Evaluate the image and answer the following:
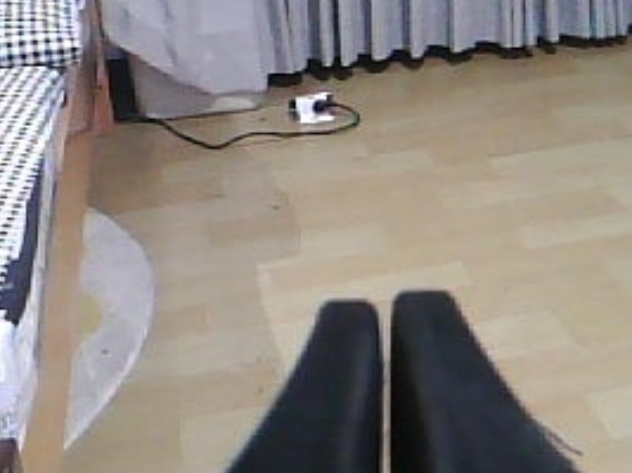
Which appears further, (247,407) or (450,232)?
(450,232)

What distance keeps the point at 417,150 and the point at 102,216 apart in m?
0.755

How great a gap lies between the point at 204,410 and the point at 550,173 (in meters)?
0.908

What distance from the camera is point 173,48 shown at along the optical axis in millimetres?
3029

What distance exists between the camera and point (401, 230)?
2.435 meters

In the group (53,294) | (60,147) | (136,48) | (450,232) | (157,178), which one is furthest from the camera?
(136,48)

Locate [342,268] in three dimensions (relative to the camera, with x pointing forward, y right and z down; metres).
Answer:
(2.313, 0.052, 0.062)

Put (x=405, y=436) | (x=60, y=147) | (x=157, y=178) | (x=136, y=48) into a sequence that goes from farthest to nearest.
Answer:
(x=136, y=48) → (x=157, y=178) → (x=60, y=147) → (x=405, y=436)

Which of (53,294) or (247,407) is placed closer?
(53,294)

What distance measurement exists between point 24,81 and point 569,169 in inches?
44.17

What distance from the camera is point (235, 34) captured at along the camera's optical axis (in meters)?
3.086

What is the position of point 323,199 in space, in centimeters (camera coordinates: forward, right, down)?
(260.9, 1.7, -8.0)

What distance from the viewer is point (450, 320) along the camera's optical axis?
0.109 metres

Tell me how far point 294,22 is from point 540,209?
1247 mm

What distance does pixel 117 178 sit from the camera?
282.4 centimetres

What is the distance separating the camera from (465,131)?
2.907m

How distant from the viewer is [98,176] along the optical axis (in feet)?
9.352

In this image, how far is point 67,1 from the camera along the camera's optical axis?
2160 mm

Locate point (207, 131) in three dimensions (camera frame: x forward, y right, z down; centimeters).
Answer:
(306.6, -28.2, -27.3)

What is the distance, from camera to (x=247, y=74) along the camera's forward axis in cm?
312.3

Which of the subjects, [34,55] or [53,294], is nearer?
[53,294]

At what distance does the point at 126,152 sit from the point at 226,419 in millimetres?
1251

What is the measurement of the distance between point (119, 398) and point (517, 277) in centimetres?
75.6
